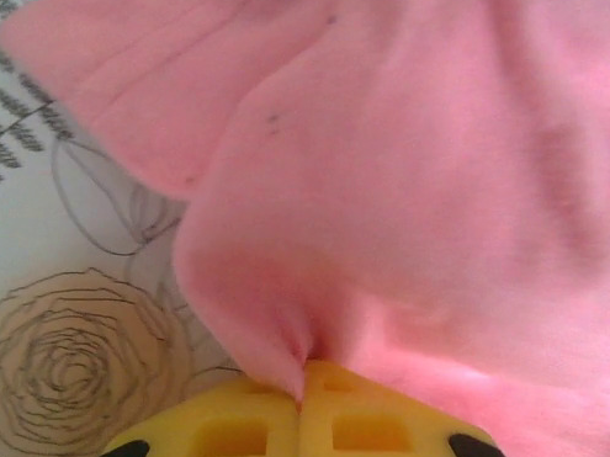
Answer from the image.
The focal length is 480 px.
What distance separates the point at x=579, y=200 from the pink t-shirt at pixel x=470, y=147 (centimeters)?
3.2 centimeters
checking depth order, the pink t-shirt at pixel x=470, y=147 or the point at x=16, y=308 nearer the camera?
The point at x=16, y=308
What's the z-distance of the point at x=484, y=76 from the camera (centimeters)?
11.7 centimeters
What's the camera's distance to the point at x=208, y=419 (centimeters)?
7.2 centimeters
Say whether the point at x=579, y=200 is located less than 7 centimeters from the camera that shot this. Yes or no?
No
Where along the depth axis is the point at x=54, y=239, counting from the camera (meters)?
0.088 meters
